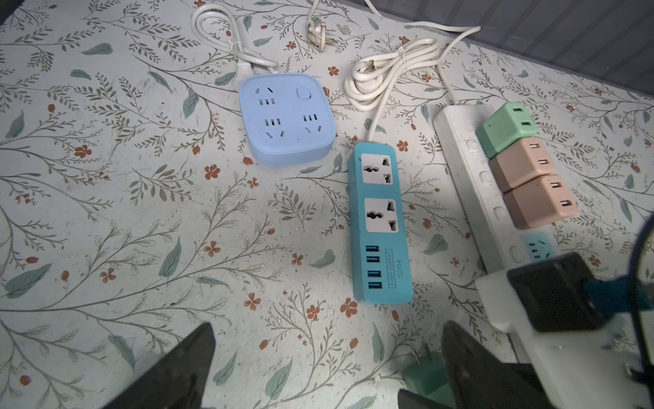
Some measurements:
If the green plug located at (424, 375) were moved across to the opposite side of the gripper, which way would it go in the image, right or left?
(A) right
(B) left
(B)
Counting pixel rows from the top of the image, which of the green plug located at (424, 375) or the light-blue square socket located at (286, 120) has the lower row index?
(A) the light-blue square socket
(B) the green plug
(A)
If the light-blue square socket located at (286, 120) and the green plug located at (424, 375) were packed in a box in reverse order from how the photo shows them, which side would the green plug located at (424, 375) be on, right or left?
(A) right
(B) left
(B)
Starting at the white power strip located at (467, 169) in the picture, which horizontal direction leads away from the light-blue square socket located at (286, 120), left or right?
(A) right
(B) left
(A)
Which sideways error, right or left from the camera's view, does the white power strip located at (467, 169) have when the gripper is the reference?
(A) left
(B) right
(B)
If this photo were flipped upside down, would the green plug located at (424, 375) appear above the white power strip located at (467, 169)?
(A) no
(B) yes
(B)
